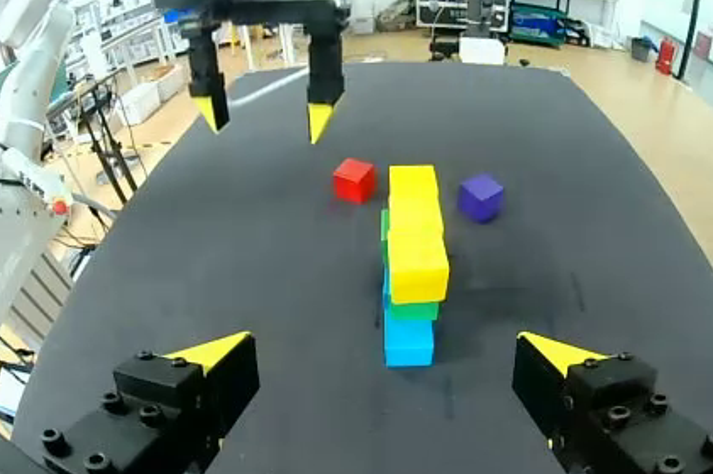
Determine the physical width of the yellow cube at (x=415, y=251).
~30 mm.
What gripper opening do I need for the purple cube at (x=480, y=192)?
~41 mm.
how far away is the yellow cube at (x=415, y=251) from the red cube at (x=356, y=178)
~164 mm.
